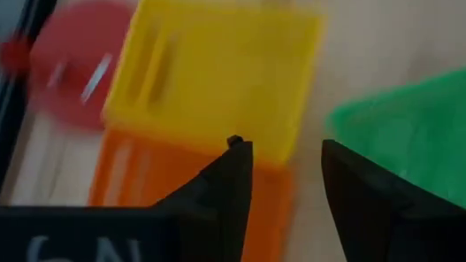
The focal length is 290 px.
### Tell me which way, left or right, the TCP should go for the green basket at column 449, row 138.
right

### Teleop check — nudging the hand 200 millimeters forward, would it still be short of the green basket at column 449, row 138? Return a boolean.
false

